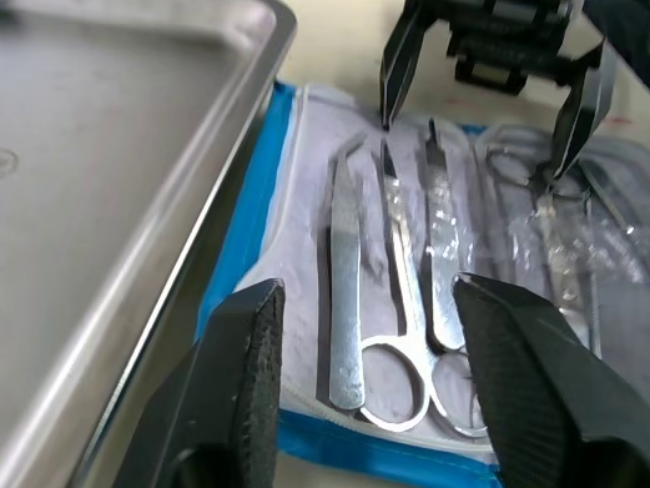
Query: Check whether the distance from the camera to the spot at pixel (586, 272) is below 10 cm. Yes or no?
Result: no
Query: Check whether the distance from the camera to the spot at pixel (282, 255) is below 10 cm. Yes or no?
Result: no
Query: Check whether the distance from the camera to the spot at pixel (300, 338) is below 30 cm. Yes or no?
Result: yes
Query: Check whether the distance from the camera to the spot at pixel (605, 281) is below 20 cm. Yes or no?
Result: yes
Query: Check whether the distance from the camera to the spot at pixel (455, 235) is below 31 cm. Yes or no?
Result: yes
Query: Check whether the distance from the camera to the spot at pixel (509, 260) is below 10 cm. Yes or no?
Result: no
